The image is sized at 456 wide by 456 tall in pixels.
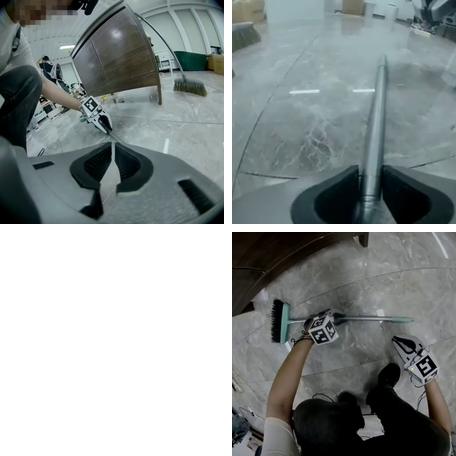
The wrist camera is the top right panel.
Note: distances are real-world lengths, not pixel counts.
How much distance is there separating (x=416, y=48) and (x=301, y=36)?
56.2 centimetres

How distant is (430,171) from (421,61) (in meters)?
0.385

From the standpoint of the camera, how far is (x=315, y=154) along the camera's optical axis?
129 millimetres

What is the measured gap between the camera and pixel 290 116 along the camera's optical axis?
0.545 ft

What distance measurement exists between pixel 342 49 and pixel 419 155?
36.9 cm

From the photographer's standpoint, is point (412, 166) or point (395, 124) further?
point (395, 124)

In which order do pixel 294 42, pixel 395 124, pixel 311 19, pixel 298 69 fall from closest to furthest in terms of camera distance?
pixel 395 124
pixel 298 69
pixel 294 42
pixel 311 19

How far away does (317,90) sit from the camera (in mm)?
205

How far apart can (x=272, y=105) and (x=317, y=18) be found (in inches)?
57.98

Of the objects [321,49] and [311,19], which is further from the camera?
[311,19]

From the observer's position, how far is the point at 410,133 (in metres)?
0.142

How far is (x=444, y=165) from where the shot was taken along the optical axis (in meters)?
0.105

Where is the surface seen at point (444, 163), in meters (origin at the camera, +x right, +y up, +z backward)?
(0.124, -0.069, -0.107)

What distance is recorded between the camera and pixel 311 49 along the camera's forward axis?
35.6 centimetres

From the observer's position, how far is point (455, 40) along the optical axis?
5.289ft

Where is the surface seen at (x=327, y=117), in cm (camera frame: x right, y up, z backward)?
(-2.3, -0.7, -16.5)

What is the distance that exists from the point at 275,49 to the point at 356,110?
388 mm

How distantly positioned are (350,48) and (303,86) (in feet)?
0.815

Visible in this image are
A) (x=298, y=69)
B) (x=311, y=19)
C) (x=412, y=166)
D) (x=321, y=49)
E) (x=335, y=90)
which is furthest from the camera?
(x=311, y=19)

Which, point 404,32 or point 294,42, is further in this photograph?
point 404,32

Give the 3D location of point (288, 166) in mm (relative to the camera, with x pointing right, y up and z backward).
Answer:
(-62, -58, -119)

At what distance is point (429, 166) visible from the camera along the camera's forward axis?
0.356ft

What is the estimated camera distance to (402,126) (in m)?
0.151
